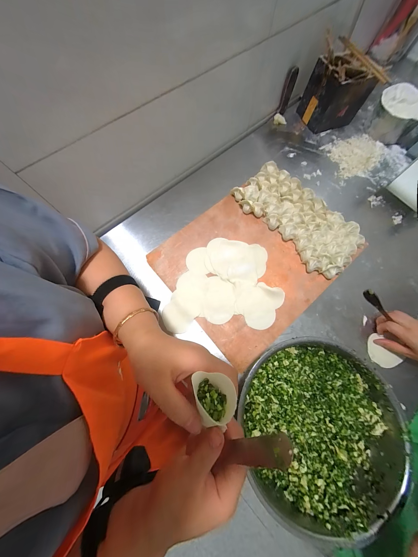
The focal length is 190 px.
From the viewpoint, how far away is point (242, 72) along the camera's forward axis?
17.58 inches

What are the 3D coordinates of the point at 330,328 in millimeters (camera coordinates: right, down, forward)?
(291, 120, 454)

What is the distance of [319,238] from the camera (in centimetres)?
47.9

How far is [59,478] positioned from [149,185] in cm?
56.0

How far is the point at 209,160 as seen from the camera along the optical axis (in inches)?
22.86

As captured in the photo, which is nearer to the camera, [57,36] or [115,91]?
[57,36]

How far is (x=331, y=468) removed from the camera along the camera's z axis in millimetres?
342

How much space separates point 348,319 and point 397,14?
3.605ft

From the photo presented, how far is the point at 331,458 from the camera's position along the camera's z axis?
34.3cm

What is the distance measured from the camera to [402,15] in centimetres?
65.6

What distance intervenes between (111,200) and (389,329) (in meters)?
0.748

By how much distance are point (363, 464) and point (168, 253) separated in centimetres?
57.0

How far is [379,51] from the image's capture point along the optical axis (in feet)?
2.416

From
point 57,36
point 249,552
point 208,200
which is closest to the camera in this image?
point 57,36

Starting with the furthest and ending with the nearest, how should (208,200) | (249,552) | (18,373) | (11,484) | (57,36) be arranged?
(249,552), (208,200), (57,36), (18,373), (11,484)

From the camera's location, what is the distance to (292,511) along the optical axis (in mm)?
300

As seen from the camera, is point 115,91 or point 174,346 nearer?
point 174,346

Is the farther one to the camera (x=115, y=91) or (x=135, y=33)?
(x=115, y=91)

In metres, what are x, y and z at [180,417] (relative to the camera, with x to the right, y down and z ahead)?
(-0.027, 0.130, 0.177)

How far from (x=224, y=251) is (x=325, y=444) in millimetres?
444

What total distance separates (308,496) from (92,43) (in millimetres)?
746

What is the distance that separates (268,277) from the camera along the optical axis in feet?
1.539

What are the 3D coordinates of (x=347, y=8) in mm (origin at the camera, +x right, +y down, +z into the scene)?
(380, -743, 519)
